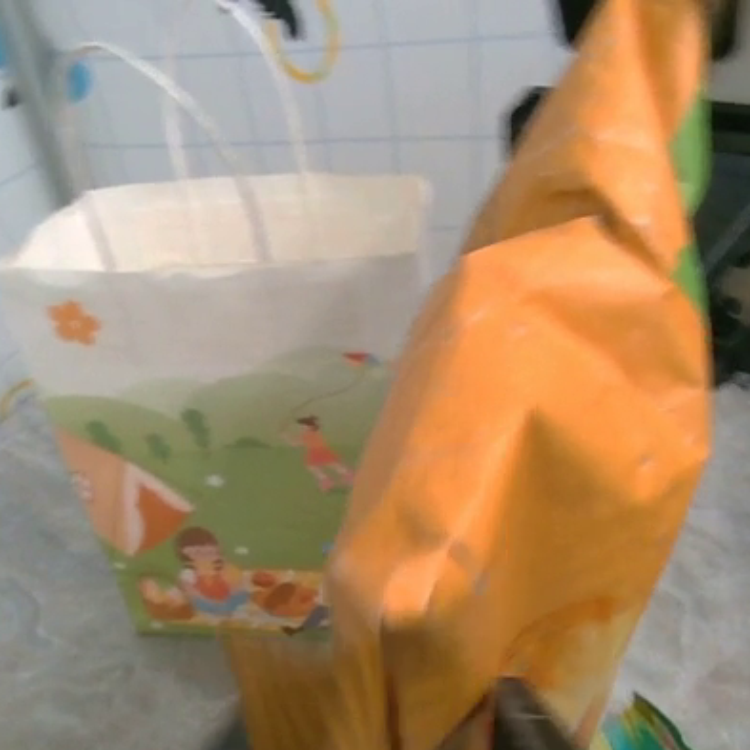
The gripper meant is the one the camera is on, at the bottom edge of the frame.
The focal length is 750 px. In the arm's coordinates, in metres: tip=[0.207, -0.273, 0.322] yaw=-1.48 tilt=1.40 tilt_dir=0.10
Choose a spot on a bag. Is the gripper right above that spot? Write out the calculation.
Bag: pixel (529, 472)
Going straight down, the gripper lands at: (391, 719)
Error right in the picture ≈ 0.019 m
Error up in the picture ≈ 0.010 m
Picture right, in the arm's axes = (cos(yaw), sin(yaw)) = (cos(-1.48), sin(-1.48)) = (0.091, -0.996)
Picture up, in the arm's axes = (-sin(yaw), cos(yaw)) = (0.996, 0.091)
Move = error right × picture right + error up × picture up = 0.019 × (0.091, -0.996) + 0.010 × (0.996, 0.091) = (0.012, -0.018) m
Goal = tip + move = (0.207, -0.273) + (0.012, -0.018) = (0.219, -0.291) m
Distance to move = √(0.012² + (-0.018)²) = 0.022 m
Lined up (within 0.02 m)? 0.022 ≥ 0.02, so no
